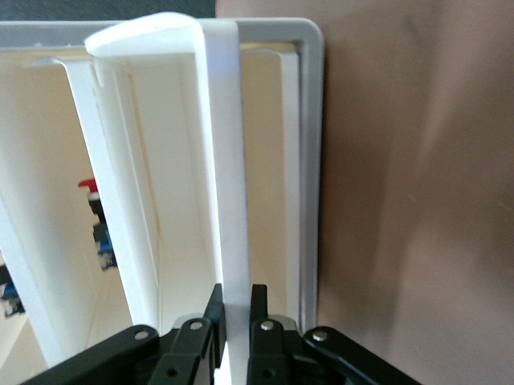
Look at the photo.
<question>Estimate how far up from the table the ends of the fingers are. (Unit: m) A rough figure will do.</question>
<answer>0.09 m</answer>
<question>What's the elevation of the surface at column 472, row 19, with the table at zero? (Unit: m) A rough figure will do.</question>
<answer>0.00 m</answer>
